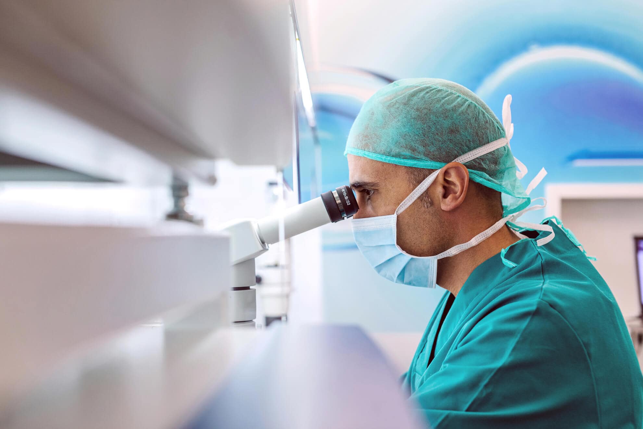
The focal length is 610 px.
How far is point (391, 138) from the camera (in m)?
0.763
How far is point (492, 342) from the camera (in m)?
0.601
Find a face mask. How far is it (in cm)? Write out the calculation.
Location: (426, 266)
Opposite edges: (366, 260), (544, 175)
Apparent span = √((544 - 366)² + (260 - 175)²) = 197 px
True span ≈ 25.8 cm
Distance = focal length × true span / apparent span = 610 × 25.8 / 197 = 79.9 cm
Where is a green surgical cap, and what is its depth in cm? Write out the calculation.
Location: (438, 134)
Opposite edges: (362, 107), (525, 170)
Apparent span = √((525 - 362)² + (170 - 107)²) = 175 px
True span ≈ 21.7 cm
Distance = focal length × true span / apparent span = 610 × 21.7 / 175 = 75.6 cm
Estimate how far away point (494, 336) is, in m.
0.603
